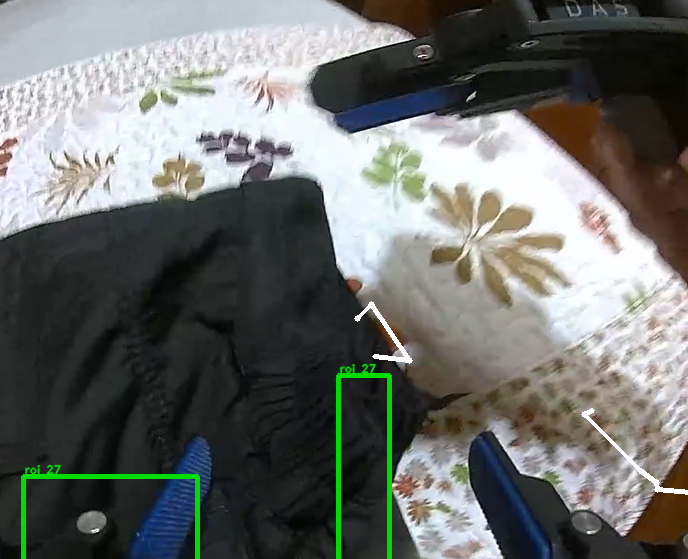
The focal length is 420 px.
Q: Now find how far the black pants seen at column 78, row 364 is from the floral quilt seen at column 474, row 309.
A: 25.1 cm
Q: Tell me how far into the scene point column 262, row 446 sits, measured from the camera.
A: 18.3 cm
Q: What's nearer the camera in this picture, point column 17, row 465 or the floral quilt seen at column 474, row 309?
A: point column 17, row 465
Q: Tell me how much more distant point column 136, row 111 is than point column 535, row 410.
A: 14.5 cm
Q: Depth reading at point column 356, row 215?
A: 32.1 cm
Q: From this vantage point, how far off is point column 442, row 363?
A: 25.2 cm
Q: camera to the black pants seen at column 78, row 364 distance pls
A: 18.3 cm
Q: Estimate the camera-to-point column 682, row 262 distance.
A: 15.4 cm
